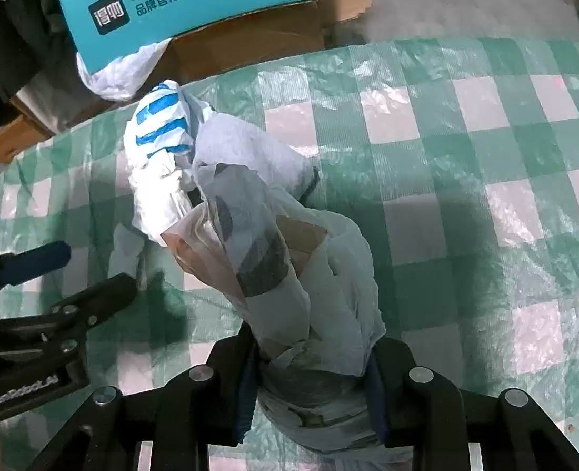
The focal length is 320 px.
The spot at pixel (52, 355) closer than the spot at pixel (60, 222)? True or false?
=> true
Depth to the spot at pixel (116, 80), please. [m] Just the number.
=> 0.361
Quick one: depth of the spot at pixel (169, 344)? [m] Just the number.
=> 0.178
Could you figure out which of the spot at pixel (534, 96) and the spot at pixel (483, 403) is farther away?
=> spot at pixel (534, 96)
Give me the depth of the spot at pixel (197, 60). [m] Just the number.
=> 0.399
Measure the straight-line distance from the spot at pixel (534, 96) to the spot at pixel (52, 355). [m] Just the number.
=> 0.287
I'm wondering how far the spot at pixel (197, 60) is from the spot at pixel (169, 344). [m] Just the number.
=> 0.385
